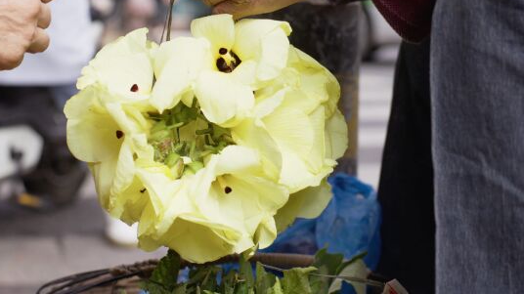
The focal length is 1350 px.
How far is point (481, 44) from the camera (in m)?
0.93
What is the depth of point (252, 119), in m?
0.95
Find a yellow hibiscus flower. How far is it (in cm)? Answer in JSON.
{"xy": [298, 134], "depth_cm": 98.3}
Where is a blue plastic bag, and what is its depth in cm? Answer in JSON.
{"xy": [338, 225], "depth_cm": 123.9}
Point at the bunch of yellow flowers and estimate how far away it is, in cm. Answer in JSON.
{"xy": [209, 136], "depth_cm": 98.3}
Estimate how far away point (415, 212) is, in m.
1.27
